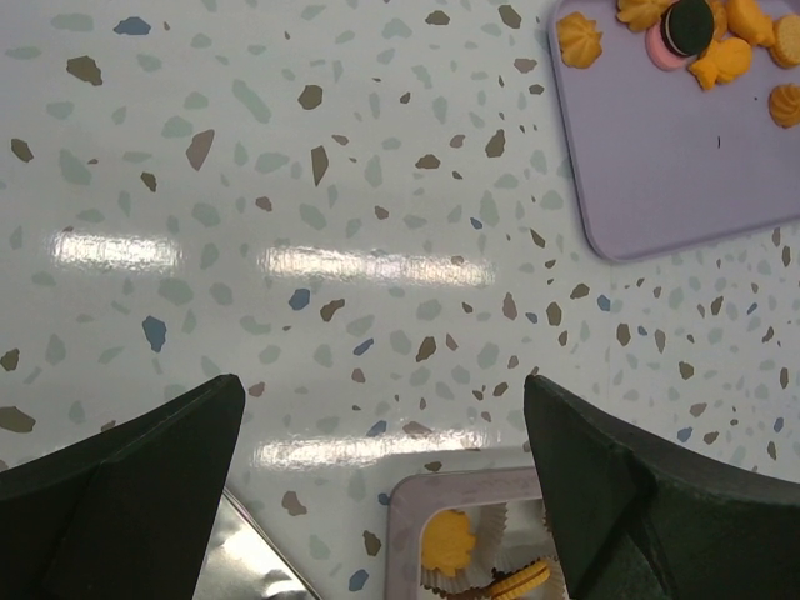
(1) When the pink cookie is moved to the pleated paper cup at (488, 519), does it go right or left in the photo?
Solution: left
(2) If the robot picked up the pink cookie, which way would it have to carry it in the image to reach the pleated paper cup, down or up?
Solution: down
